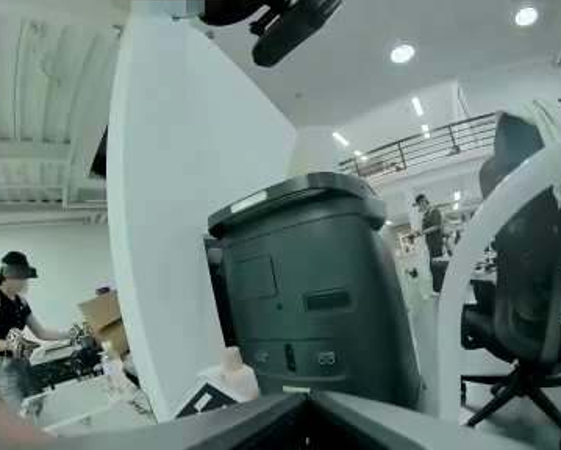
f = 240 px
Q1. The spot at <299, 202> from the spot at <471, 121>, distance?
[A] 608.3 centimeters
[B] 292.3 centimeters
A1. A

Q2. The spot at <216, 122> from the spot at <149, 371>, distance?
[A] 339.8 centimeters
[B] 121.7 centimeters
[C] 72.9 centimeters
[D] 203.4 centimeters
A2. D

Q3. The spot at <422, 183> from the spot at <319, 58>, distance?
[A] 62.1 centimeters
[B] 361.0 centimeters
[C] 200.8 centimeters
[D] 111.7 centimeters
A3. B

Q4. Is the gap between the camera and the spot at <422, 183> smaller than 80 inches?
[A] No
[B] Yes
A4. A

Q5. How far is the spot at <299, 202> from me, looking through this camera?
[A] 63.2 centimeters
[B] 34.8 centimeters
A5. A

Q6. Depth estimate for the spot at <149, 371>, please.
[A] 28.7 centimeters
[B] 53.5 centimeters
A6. B

